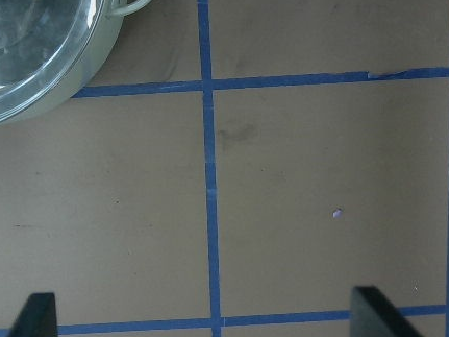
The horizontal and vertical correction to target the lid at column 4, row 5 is 0.14 metres to the left and 0.13 metres up.
